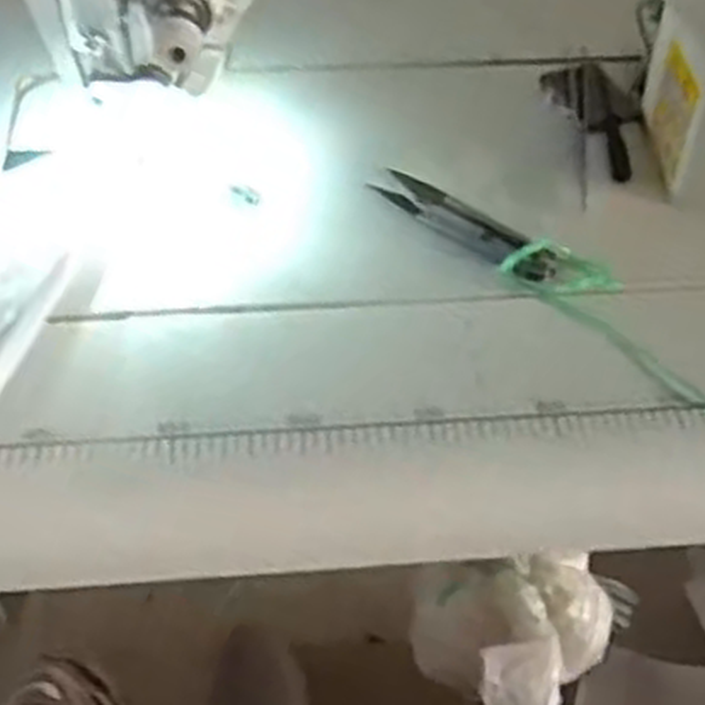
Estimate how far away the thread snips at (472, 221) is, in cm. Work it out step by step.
Opposite edges: (371, 184), (546, 281)
Physical size: about 9.3 cm
Size in pixels = sqrt((546 - 371)^2 + (281 - 184)^2) = 200 px
Focal length: about 1110 px
Depth = focal length * physical size / size in pixels = 1110 * 9.3 / 200 = 51.6 cm
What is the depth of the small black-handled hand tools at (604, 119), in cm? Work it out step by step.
Opposite edges: (577, 63), (622, 184)
Physical size: about 6.5 cm
Size in pixels = sqrt((622 - 577)^2 + (184 - 63)^2) = 129 px
Depth = focal length * physical size / size in pixels = 1110 * 6.5 / 129 = 55.9 cm
